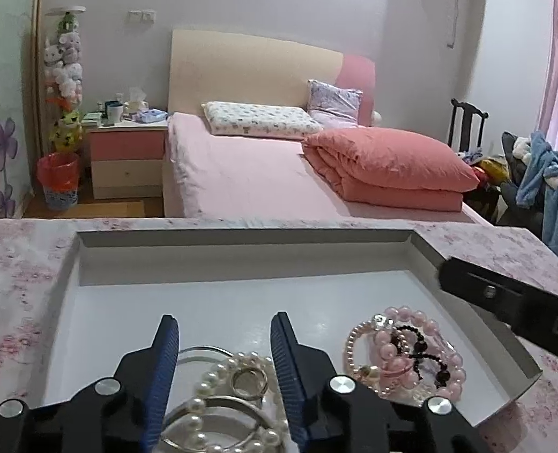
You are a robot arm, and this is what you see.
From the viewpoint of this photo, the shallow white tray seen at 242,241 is 27.5 cm away.
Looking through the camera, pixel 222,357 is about 19.5 cm away.
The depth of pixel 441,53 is 244.3 cm.
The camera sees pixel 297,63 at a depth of 205.6 cm.
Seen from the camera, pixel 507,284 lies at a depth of 12.6 cm.
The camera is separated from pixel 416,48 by 234.6 cm.
